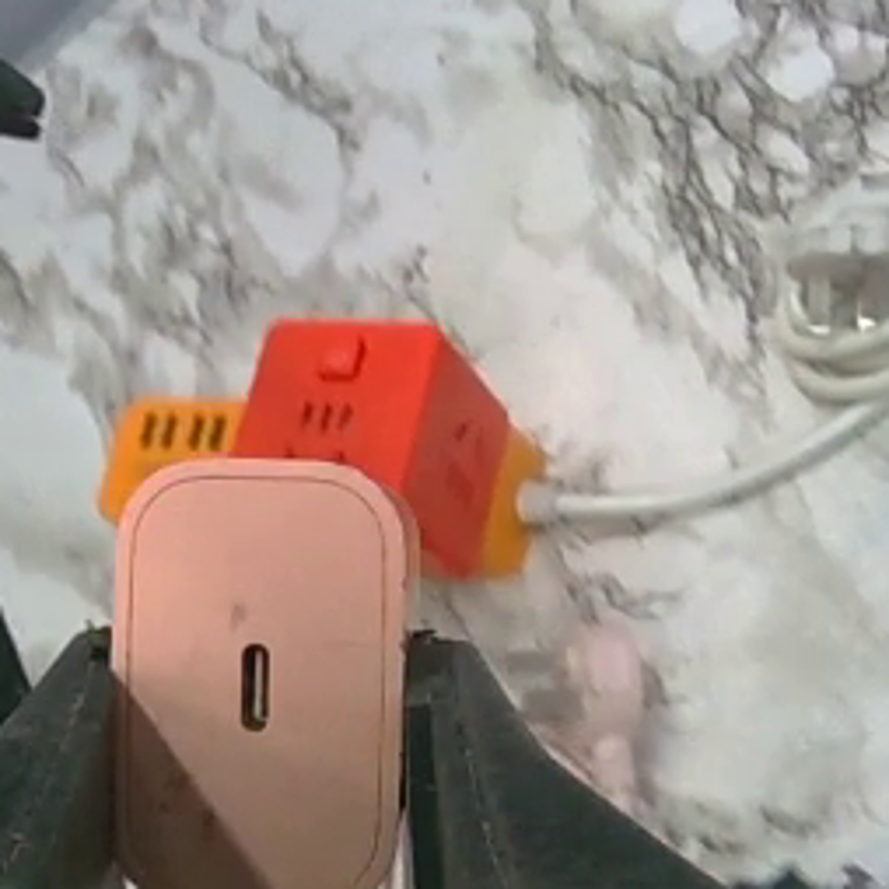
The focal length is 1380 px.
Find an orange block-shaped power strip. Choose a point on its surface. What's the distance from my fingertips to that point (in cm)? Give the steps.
Where the fingertips would meet: pixel (296, 669), depth ≈ 14.9 cm
Orange block-shaped power strip: pixel (383, 400), depth ≈ 38.8 cm
Ahead = object depth - fingertip depth = 38.8 - 14.9 = 23.9 cm
Right of the fingertips ≈ 1.5 cm
Down from the fingertips ≈ -4.4 cm
Total distance = √(ahead² + right² + down²) = √(23.9² + 1.5² + (-4.4)²) = 24.3 cm
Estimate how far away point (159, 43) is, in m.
0.632
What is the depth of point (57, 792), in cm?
10.2
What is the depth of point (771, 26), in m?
0.479
